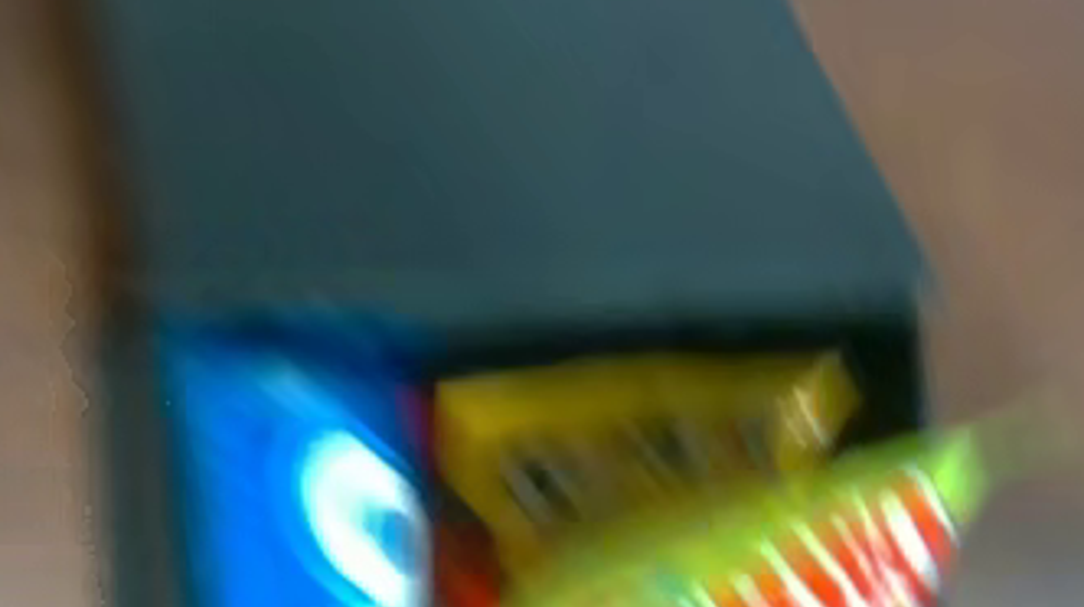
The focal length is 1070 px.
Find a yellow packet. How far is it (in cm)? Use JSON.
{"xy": [595, 438], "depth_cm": 27.2}
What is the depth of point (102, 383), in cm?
26.3
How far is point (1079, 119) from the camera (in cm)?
42.7
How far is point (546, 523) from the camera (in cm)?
26.7
